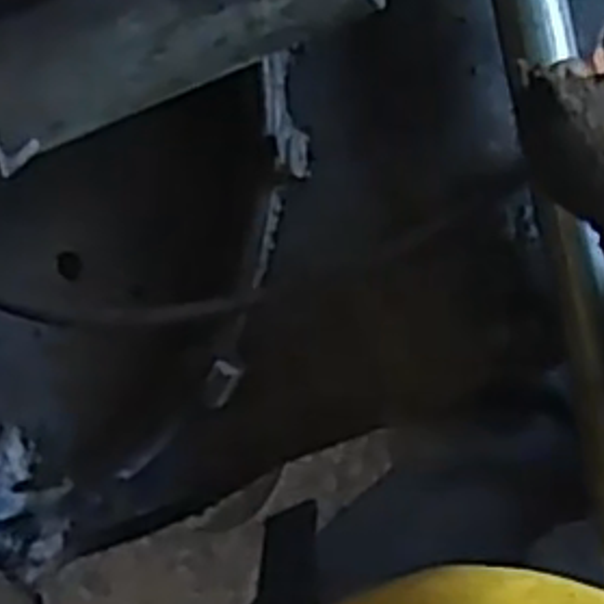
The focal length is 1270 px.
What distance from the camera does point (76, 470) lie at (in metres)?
0.347

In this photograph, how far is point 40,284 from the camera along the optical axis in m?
0.346

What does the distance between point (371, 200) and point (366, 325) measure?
3.3 cm

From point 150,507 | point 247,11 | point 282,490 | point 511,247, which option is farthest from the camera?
point 282,490

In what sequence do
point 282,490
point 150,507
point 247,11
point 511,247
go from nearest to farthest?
1. point 247,11
2. point 511,247
3. point 150,507
4. point 282,490

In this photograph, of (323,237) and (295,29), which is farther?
(323,237)

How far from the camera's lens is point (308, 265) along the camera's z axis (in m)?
0.330

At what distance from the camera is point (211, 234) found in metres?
0.328

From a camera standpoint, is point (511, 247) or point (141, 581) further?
point (141, 581)

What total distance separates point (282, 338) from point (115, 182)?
61 mm

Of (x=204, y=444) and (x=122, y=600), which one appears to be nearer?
(x=204, y=444)

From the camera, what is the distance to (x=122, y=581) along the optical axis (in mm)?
1301

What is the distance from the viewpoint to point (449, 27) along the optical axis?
31.6 centimetres

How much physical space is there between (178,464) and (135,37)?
119 millimetres

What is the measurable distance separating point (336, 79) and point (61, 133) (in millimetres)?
71

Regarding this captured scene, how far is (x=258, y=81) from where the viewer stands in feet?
1.034

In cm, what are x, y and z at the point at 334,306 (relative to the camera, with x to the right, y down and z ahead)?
(0.8, 0.1, 33.0)

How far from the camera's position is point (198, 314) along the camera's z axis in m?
0.326

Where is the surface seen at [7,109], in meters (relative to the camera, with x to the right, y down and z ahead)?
(-0.068, -0.045, 0.295)

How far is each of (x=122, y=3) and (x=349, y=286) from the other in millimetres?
93

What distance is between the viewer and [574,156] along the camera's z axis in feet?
0.840

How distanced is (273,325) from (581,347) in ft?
0.270

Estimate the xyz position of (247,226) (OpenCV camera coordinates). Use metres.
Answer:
(-0.014, -0.019, 0.321)
